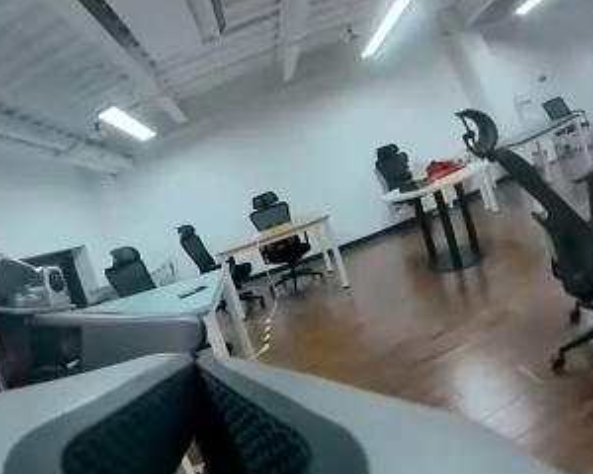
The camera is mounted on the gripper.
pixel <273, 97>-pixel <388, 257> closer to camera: pixel <388, 257>
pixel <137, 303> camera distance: 1.63 m
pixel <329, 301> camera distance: 2.87 m
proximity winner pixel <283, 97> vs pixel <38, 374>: pixel <38, 374>
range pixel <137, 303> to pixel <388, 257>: 2.77 m
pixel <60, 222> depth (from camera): 2.92 m
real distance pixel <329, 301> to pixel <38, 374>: 2.83 m
